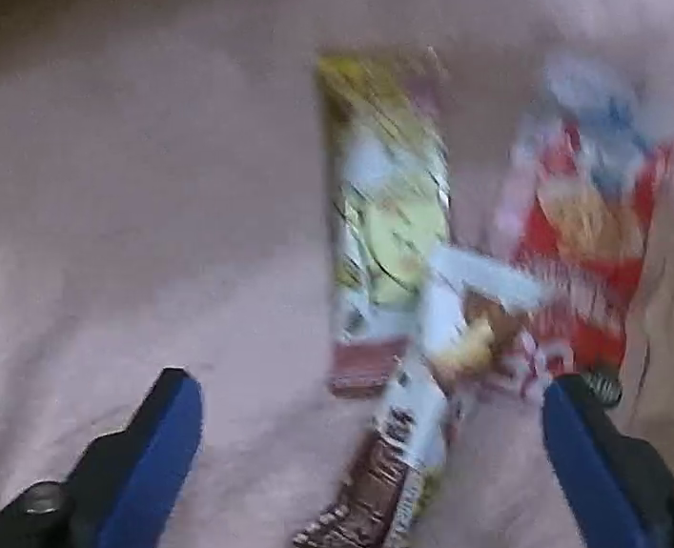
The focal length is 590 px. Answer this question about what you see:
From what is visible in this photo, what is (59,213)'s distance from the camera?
0.468 ft

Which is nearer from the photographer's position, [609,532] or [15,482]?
[609,532]

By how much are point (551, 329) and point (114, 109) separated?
0.436ft

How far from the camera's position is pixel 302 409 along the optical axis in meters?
0.144

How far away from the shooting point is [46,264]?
141mm

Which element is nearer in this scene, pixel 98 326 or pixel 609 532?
pixel 609 532

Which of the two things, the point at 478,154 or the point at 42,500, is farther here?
the point at 478,154

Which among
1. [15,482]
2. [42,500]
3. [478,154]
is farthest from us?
[478,154]

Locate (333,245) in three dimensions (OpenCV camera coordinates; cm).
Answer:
(-0.1, -0.7, 15.1)

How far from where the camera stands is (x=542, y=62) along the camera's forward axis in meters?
0.165

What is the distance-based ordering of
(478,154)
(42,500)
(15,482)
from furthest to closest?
(478,154) > (15,482) > (42,500)

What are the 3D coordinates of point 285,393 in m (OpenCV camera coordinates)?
(-0.013, 0.030, 0.144)

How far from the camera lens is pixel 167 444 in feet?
0.317

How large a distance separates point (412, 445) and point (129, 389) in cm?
7.1

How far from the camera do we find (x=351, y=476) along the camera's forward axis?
0.462ft

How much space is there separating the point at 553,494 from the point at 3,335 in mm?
153

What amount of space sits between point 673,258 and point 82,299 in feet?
0.562

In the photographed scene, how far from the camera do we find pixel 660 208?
16.4 cm

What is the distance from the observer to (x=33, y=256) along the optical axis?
14.0cm

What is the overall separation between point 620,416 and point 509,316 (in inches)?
1.82

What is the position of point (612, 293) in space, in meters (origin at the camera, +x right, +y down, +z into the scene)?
(0.079, 0.006, 0.157)

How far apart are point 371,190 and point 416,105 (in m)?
0.028

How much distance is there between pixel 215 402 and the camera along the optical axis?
0.466 ft
